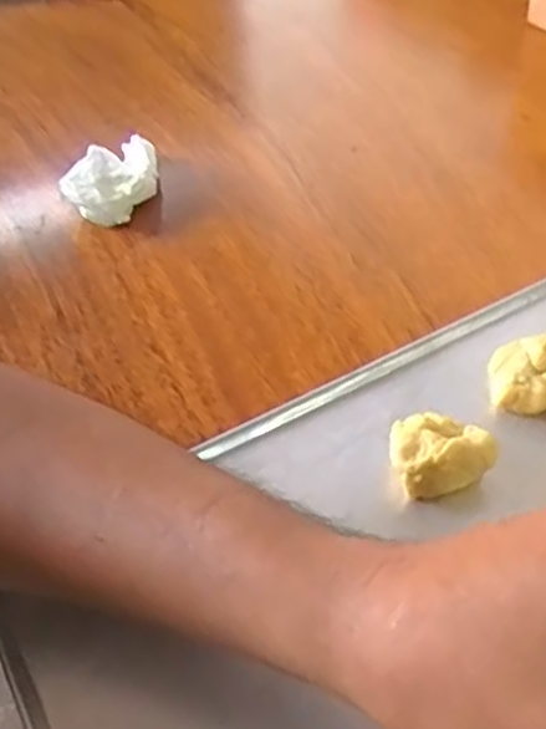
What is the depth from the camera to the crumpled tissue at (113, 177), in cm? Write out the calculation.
Opposite edges: (79, 214), (151, 143)
True span parallel to the image plane ~ 6.8 cm
Span in pixels = sqrt((151 - 79)**2 + (214 - 143)**2) = 101 px
Focal length ~ 780 px
Distance = focal length * true span / span in pixels = 780 * 6.8 / 101 = 52.5 cm
